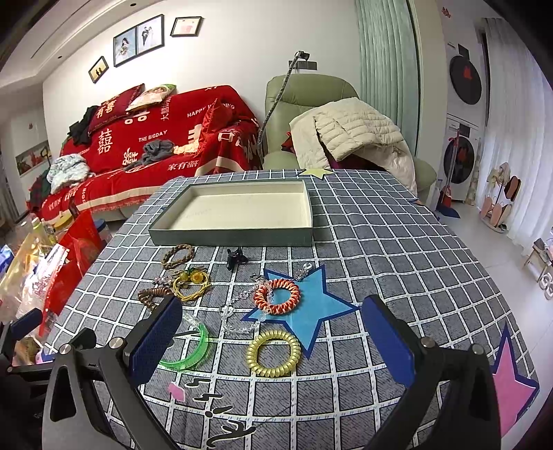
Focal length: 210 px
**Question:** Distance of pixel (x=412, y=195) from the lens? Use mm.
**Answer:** approximately 484mm

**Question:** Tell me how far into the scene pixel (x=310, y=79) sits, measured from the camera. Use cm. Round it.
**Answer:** approximately 122cm

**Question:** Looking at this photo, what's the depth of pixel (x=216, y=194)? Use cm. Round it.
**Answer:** approximately 52cm

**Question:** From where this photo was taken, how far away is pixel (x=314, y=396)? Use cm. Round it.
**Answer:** approximately 15cm

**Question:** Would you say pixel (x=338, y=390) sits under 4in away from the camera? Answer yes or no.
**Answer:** no

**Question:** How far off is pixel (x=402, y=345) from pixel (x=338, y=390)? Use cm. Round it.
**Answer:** approximately 14cm

